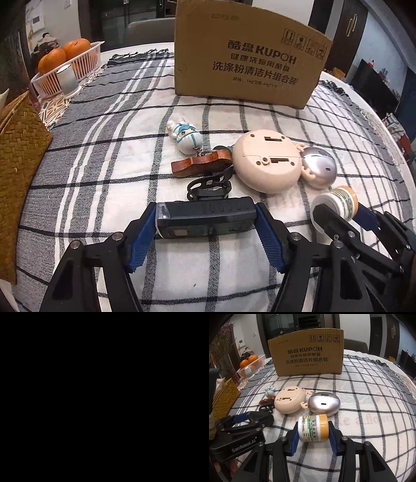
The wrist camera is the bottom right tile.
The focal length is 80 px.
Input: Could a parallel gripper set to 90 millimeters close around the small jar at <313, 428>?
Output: yep
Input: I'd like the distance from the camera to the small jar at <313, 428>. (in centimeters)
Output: around 9 centimeters
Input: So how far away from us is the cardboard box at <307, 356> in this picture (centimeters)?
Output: around 21 centimeters
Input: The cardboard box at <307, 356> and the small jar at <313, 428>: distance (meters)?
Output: around 0.20 meters
